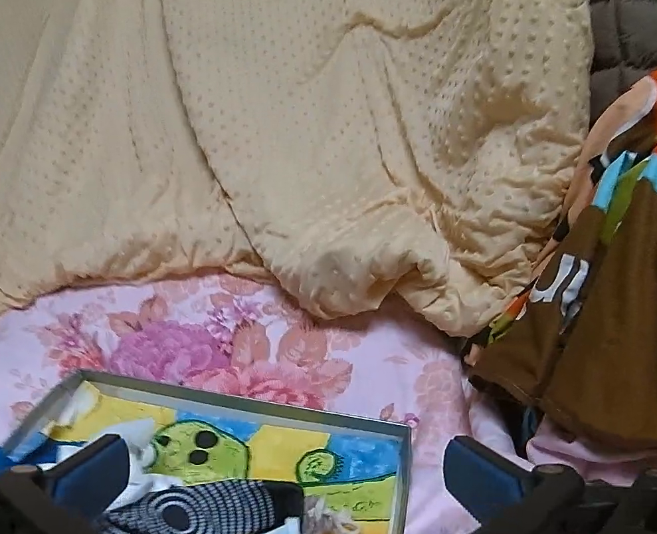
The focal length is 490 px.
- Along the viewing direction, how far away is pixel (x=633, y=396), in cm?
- about 28.3 cm
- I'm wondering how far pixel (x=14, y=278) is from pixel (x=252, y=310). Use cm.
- about 33.9 cm
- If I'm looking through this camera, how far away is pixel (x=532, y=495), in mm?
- about 75 mm
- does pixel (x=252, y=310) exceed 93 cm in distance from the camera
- no
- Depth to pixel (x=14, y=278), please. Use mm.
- about 565 mm
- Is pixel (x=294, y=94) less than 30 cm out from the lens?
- no
